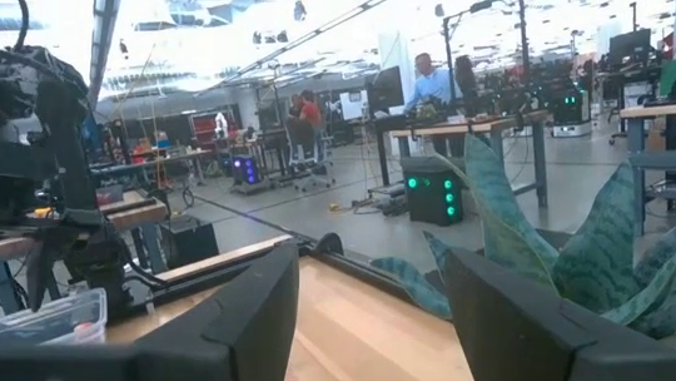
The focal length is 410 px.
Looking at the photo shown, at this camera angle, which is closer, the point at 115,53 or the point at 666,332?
the point at 666,332

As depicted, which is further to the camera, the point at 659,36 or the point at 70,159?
the point at 659,36

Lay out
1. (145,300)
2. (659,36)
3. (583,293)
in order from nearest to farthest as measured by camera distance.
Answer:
(583,293) → (145,300) → (659,36)

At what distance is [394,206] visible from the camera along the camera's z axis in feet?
13.939

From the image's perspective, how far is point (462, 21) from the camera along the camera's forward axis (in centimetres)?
440.9

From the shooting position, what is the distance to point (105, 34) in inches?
171.74

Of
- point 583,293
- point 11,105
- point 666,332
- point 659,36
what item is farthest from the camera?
point 659,36

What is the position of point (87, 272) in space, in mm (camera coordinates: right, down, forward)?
(-411, 134, 654)

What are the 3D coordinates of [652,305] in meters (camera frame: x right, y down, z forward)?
(0.150, 0.055, 0.193)

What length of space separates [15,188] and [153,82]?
519.2 centimetres

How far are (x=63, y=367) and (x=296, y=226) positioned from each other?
426.5 cm

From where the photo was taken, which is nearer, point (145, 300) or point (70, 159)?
point (70, 159)

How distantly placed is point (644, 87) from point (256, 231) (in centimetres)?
385.9

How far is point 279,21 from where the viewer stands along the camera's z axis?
5.131 m

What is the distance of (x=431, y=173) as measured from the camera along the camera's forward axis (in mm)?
3684

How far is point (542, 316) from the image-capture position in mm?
68

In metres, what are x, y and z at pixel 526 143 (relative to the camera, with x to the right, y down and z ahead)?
(1.751, -0.435, 3.810)

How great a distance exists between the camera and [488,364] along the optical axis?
82 mm

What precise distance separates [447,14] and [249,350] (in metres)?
5.104

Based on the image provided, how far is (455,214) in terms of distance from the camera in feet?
12.030

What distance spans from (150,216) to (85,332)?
159.2 centimetres

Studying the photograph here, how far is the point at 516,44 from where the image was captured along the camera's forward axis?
4.417 metres

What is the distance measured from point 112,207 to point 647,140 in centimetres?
335.7
